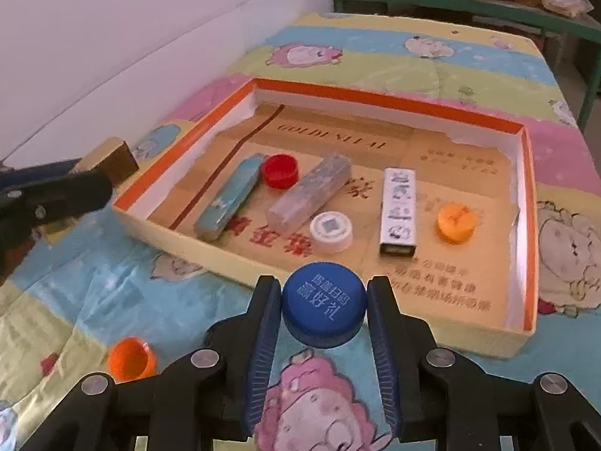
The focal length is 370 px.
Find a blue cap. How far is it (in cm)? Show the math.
Position in the image: (324, 298)
Endpoints: (324, 261), (324, 348)
Size in the image = 348 - 261 = 87 px
Actual size ~ 3.0 cm
Depth = focal length * actual size / size in the image = 370 * 3.0 / 87 = 12.8 cm
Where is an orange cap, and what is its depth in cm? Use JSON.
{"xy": [129, 358], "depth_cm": 19.1}
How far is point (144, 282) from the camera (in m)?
0.234
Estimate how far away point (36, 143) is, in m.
0.267
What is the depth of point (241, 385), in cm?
7.3
